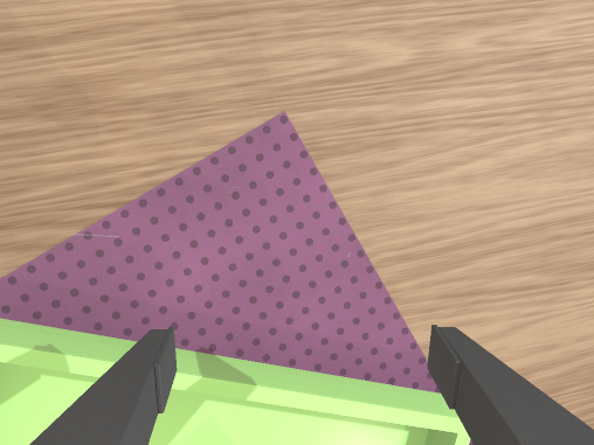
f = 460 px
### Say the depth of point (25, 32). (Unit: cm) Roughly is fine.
19 centimetres, roughly.

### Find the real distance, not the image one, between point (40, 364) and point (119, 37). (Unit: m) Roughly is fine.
The distance is about 0.14 metres.

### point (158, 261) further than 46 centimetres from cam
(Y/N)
N

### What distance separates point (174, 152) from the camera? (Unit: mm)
Point (174, 152) sits about 209 millimetres away.

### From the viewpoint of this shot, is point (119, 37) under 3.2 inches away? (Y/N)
N

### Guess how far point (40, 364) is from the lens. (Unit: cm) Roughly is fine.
18 centimetres.

